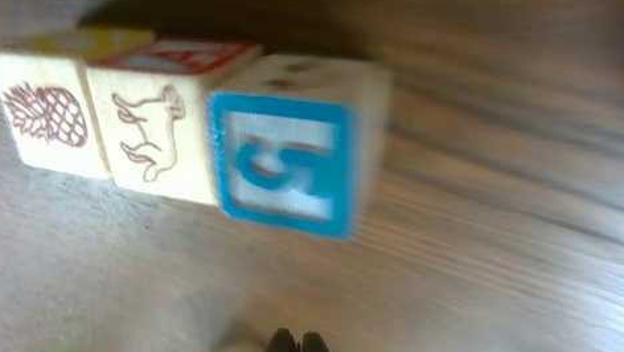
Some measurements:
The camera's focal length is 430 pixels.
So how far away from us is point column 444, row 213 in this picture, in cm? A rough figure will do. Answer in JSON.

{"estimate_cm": 12}

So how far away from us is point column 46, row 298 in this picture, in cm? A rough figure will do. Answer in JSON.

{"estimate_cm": 20}

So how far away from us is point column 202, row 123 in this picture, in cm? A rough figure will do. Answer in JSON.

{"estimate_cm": 9}

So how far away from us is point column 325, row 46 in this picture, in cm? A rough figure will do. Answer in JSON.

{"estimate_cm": 10}

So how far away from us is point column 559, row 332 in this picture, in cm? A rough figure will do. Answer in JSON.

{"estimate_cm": 12}

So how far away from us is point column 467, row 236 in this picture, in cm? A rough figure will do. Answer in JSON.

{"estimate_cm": 12}

